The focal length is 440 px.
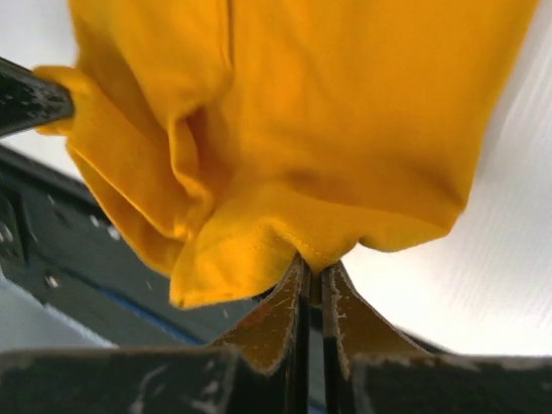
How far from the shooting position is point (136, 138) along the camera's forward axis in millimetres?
217

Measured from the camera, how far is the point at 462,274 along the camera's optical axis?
183 mm

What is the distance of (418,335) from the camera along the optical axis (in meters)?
0.210

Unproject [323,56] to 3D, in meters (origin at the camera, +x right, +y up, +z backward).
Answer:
(0.020, 0.061, -0.176)

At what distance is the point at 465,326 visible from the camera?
0.192 metres

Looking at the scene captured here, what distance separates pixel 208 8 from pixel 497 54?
122mm

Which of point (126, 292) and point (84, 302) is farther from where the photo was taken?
point (84, 302)

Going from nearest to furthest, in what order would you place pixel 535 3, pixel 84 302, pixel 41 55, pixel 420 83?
pixel 535 3
pixel 420 83
pixel 41 55
pixel 84 302

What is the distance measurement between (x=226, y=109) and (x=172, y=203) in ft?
0.169

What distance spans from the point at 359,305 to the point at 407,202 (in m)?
0.089

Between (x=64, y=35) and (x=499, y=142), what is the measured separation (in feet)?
0.777

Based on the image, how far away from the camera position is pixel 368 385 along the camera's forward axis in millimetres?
33

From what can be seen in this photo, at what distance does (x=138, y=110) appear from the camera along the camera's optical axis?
22.8cm

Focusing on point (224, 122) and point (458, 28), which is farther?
point (224, 122)

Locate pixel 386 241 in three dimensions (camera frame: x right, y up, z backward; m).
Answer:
(0.042, -0.013, -0.163)

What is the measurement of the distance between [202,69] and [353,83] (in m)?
0.072

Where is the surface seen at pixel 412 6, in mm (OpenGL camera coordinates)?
(49, 72, -149)

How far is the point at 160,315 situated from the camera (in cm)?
31.8

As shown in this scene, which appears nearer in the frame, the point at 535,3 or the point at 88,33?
the point at 535,3

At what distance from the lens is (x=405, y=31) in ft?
0.506

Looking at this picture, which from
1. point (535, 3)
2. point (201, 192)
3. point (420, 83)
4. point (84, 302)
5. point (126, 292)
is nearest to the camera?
point (535, 3)

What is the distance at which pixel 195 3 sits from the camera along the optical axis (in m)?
0.194

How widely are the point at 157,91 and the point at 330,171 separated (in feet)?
0.307
